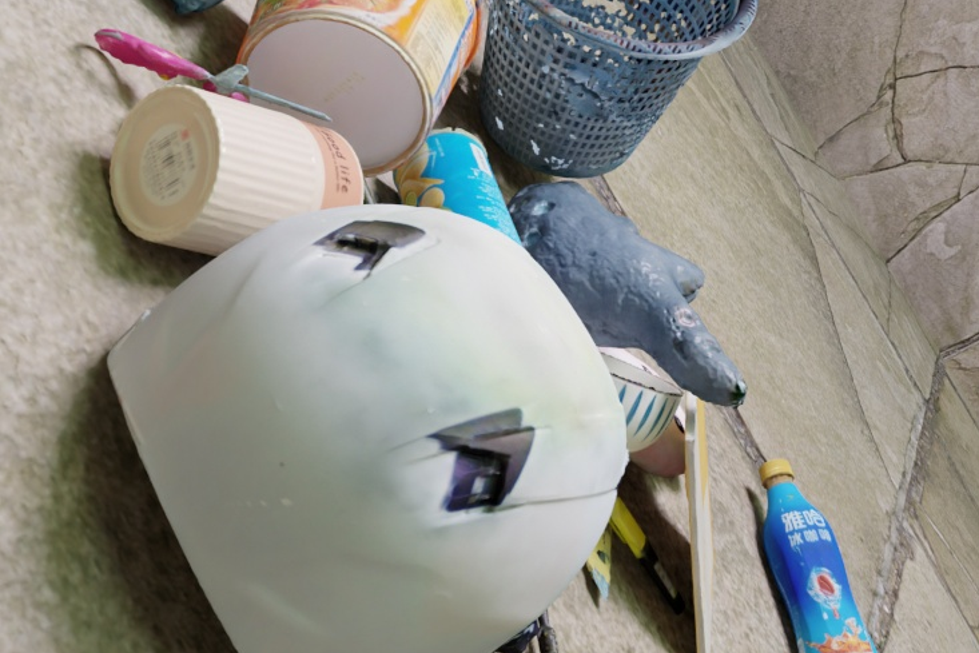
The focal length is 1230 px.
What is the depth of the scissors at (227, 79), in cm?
67.1
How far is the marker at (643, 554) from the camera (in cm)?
87.6
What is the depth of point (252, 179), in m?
0.60
